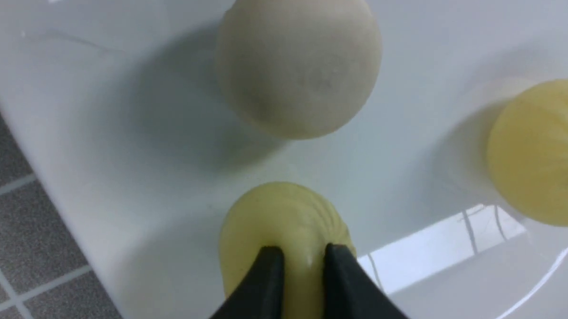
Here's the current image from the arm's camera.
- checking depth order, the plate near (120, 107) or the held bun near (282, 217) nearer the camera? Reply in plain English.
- Comparing how far the plate near (120, 107) and the held bun near (282, 217) are from the camera, the nearer is the held bun.
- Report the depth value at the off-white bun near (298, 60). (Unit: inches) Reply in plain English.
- Along the camera's viewing axis, the off-white bun near (298, 60) is 4.7 in out.
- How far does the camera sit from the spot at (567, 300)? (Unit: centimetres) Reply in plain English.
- From the lens, the spot at (567, 300) is about 20.6 cm away.
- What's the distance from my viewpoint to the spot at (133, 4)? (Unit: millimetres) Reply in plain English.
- In camera coordinates, the spot at (133, 4) has a depth of 144 mm.
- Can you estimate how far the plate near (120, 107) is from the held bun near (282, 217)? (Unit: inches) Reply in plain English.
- The distance from the held bun near (282, 217) to the plate near (120, 107) is 2.9 in.
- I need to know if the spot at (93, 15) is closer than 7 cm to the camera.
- No
